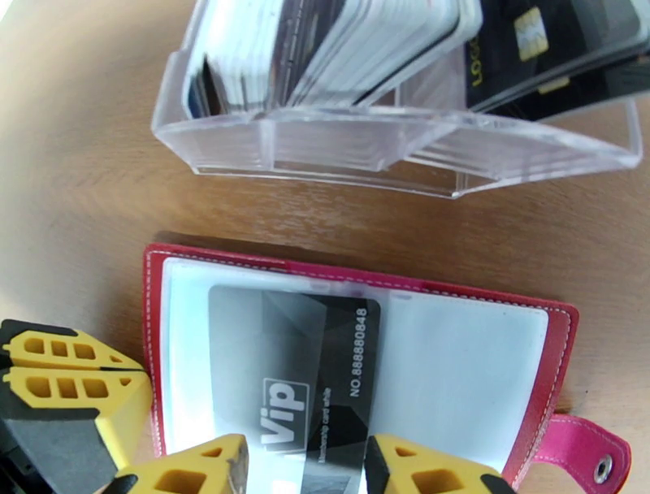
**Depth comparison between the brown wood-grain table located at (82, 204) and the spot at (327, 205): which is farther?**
brown wood-grain table located at (82, 204)

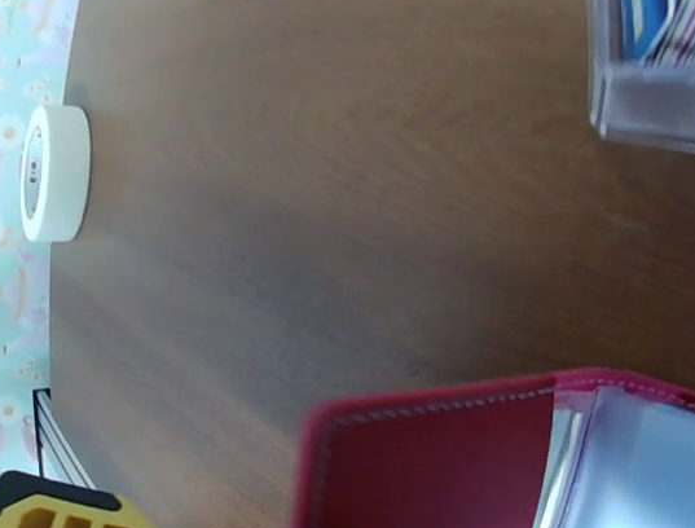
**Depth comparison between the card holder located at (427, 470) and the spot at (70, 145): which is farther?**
spot at (70, 145)

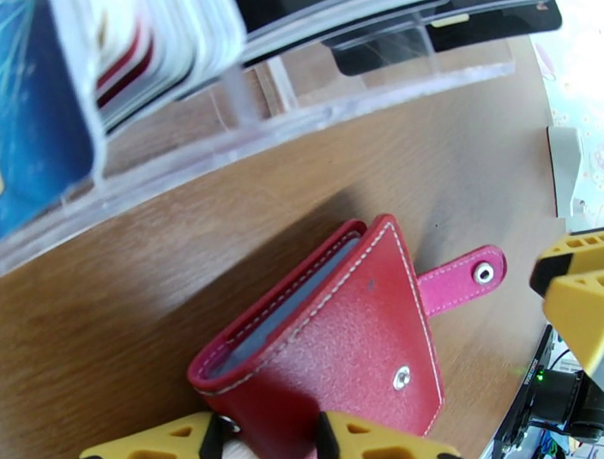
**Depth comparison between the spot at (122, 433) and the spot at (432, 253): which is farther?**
spot at (432, 253)

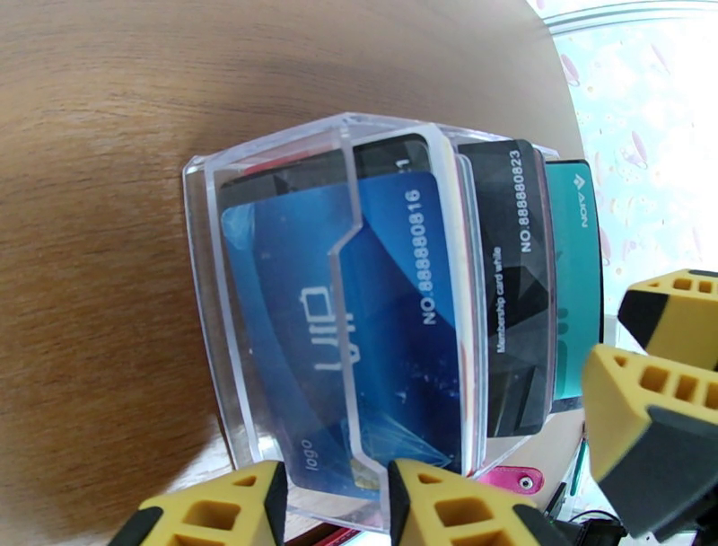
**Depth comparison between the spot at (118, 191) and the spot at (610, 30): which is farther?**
spot at (610, 30)

